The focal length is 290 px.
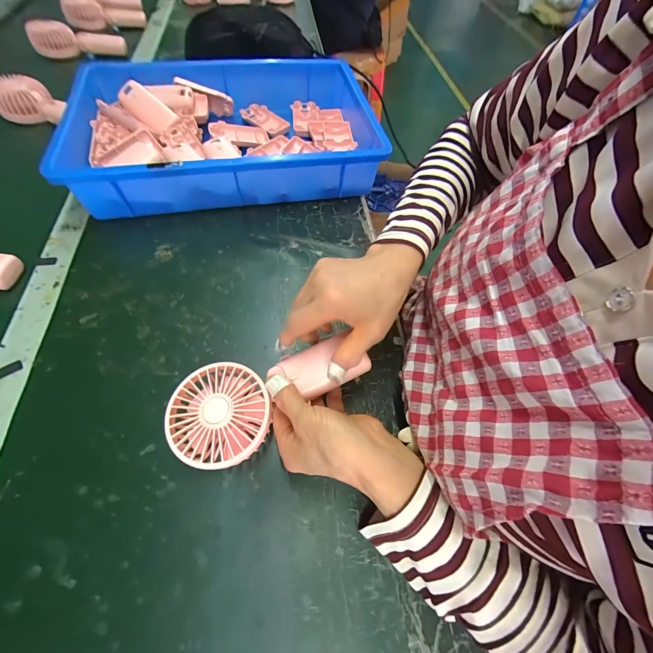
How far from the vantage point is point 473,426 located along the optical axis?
186mm

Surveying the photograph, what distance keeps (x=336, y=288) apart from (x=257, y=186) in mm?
266

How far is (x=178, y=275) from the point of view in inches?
14.88

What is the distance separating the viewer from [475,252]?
207 mm

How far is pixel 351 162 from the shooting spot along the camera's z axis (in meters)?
0.401

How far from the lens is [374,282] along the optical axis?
9.42 inches

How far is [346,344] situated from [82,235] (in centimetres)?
40.3

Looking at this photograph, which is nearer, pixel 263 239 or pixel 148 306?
pixel 148 306

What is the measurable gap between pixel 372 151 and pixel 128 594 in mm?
524

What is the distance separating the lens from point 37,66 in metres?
0.730

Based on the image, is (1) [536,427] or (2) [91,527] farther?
(2) [91,527]

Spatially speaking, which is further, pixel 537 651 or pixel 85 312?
pixel 85 312

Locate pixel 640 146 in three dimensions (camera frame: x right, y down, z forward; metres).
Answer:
(0.153, -0.088, 0.143)

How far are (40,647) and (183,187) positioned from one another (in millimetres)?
448

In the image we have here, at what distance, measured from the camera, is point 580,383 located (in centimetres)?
14.2

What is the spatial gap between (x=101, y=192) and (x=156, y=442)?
316 mm

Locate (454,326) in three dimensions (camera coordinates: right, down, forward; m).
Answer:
(0.093, 0.000, 0.213)

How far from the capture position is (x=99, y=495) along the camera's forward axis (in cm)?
25.5

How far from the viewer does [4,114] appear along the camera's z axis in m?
0.513

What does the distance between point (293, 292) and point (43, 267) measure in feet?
1.017

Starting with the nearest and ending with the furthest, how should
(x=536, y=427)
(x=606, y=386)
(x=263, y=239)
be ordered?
(x=606, y=386) < (x=536, y=427) < (x=263, y=239)

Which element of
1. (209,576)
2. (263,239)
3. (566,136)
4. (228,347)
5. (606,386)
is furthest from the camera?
(263,239)

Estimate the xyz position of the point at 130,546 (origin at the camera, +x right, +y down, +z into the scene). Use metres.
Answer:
(-0.159, 0.179, 0.239)
